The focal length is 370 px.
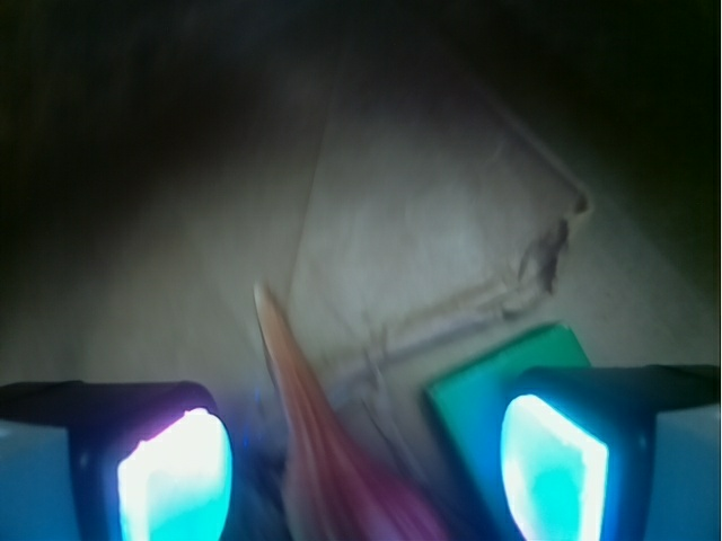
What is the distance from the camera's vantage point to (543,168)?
8.2cm

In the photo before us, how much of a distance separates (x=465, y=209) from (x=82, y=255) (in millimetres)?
95

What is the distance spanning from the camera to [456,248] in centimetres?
8.1

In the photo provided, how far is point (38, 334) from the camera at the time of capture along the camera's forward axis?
0.09 m

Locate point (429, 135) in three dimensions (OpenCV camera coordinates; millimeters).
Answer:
(20, -33, 87)

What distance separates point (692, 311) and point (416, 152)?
0.231ft

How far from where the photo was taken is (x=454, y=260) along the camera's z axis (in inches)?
3.18

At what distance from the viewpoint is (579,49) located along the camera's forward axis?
0.08 metres

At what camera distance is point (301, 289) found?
0.277 feet

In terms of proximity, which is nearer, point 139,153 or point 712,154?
point 712,154

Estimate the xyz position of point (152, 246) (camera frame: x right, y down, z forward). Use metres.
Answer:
(-0.047, -0.007, 0.091)

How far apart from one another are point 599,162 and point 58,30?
13.0 cm

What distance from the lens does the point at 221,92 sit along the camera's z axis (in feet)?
0.31

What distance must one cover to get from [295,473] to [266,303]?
3.7 centimetres

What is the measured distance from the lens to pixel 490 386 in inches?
2.90

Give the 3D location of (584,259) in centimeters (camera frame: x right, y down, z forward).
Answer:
(5.3, -0.4, 8.0)

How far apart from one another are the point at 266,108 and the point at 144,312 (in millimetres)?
59

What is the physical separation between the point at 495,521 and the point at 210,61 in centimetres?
12.9

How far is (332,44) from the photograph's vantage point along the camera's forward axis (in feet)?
0.31
